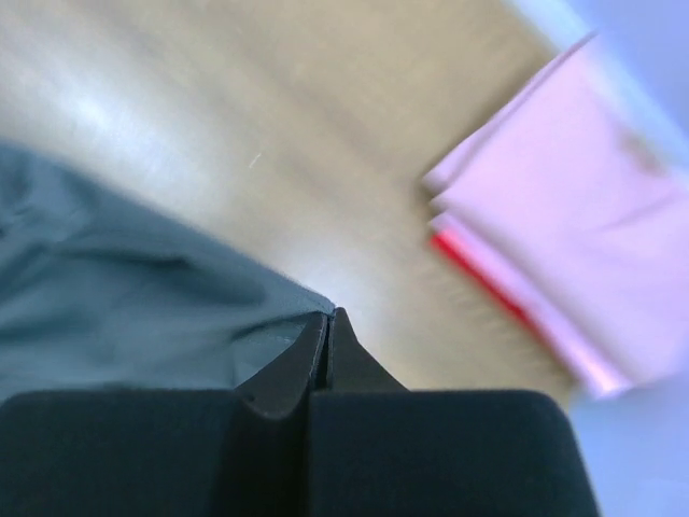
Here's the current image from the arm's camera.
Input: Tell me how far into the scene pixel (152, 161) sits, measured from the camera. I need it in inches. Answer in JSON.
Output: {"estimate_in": 14.6}
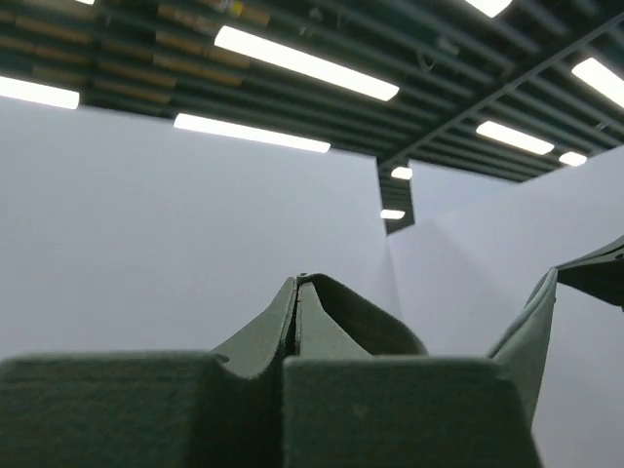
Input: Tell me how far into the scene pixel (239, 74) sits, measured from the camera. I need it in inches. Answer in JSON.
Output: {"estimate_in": 117.3}
